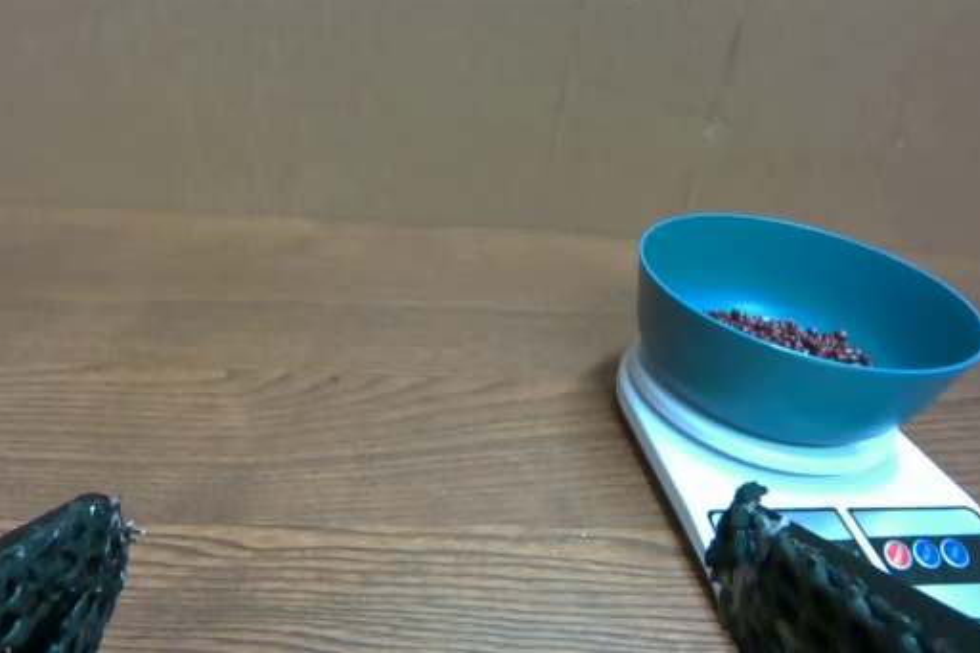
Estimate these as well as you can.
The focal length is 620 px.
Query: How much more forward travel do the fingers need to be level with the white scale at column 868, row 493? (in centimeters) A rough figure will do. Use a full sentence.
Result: The approach depth from the fingertips to the white scale is about 17 centimeters.
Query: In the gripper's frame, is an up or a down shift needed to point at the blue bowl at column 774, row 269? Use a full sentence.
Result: In the gripper's own frame, the vertical direction toward the blue bowl at column 774, row 269 is down.
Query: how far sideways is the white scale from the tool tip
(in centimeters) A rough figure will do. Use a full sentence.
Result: The sideways correction needed to align the end effector with the white scale is 22 centimeters right.
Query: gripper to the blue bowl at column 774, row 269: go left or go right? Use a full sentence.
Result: Measured against the claw, the blue bowl lies right.
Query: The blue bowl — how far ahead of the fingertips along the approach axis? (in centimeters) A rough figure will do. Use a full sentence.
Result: Moving straight along its axis, the tool tip reaches the level of the blue bowl after 31 centimeters.
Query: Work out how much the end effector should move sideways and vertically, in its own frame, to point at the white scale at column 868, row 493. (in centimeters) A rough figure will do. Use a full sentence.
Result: The in-plane displacement from the gripper axis to the white scale at column 868, row 493 amounts to 22 centimeters right and 15 centimeters down.
